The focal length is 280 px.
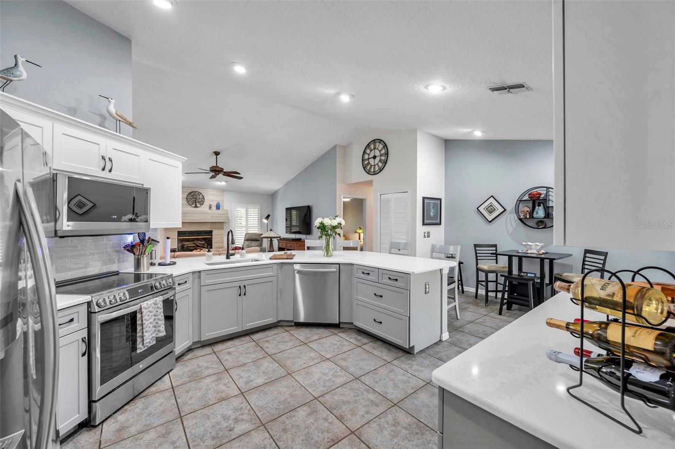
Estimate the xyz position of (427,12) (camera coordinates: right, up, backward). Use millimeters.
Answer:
(641, 1513, -1964)

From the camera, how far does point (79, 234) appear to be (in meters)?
1.99

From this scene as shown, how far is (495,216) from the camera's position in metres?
5.01

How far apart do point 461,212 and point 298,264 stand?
3611 mm

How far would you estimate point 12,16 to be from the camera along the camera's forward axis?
197 cm

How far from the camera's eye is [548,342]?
109 cm

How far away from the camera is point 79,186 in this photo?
77.9 inches

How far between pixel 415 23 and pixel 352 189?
15.7ft

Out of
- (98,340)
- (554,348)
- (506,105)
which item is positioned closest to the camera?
(554,348)

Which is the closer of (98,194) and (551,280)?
(98,194)

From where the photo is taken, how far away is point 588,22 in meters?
0.56

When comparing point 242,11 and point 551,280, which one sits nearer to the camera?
point 242,11

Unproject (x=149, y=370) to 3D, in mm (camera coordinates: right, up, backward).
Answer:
(-1516, -1183, -2230)

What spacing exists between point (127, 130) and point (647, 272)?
6856 mm

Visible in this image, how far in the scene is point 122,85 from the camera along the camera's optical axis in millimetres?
2752

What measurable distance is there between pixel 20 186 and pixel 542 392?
142 centimetres

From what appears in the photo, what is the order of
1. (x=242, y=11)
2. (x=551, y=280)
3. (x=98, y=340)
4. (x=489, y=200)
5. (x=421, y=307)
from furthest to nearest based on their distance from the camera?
(x=489, y=200), (x=551, y=280), (x=421, y=307), (x=242, y=11), (x=98, y=340)

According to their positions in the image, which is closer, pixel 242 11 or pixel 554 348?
pixel 554 348

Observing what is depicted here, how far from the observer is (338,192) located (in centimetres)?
650

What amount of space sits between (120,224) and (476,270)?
5.10m

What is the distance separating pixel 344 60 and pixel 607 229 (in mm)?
2851

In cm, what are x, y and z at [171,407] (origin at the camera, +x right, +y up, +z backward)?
(-121, -133, -202)

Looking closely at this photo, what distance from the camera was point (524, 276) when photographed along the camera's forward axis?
3980 millimetres
